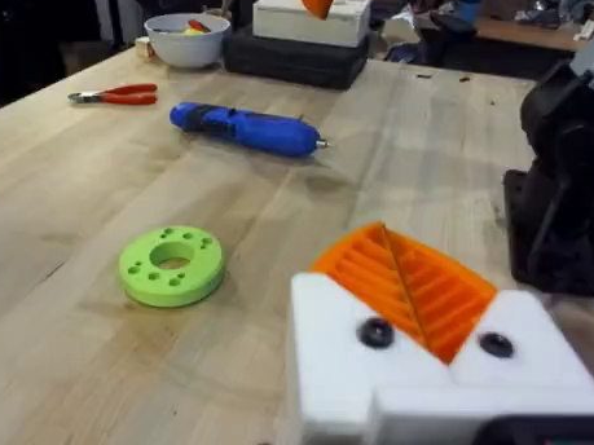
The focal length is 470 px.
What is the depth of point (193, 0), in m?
1.610
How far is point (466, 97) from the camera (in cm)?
78.1
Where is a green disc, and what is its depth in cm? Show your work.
Location: (171, 263)
Edge pixels: (119, 266), (223, 266)
Apparent size = 223 - 119 = 104 px
Physical size ≈ 8.5 cm
Depth = focal length · physical size / apparent size = 470 · 8.5 / 104 = 38.4 cm
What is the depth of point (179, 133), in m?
0.640
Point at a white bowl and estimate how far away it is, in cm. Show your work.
Location: (188, 51)
Edge pixels: (150, 40), (221, 40)
Apparent size = 221 - 150 = 71 px
Physical size ≈ 12.1 cm
Depth = focal length · physical size / apparent size = 470 · 12.1 / 71 = 80.1 cm
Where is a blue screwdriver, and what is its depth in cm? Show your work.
Location: (271, 133)
Edge pixels: (246, 145), (251, 113)
Apparent size = √((251 - 246)² + (145 - 113)²) = 32 px
Physical size ≈ 4.0 cm
Depth = focal length · physical size / apparent size = 470 · 4.0 / 32 = 58.8 cm
